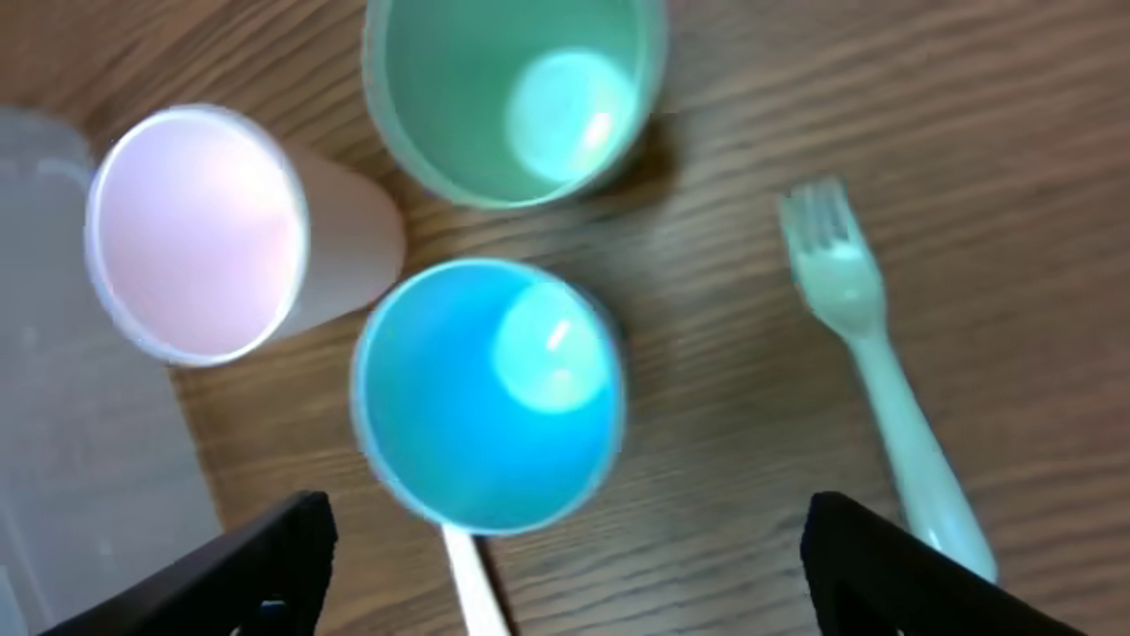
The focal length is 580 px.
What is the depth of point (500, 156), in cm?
21.7
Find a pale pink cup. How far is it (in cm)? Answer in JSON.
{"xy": [244, 237], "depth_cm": 19.4}
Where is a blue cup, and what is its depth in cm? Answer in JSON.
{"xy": [488, 396], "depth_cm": 22.7}
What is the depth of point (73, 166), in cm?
27.7
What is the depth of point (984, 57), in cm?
18.9
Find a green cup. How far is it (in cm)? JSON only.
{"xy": [512, 82], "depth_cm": 22.1}
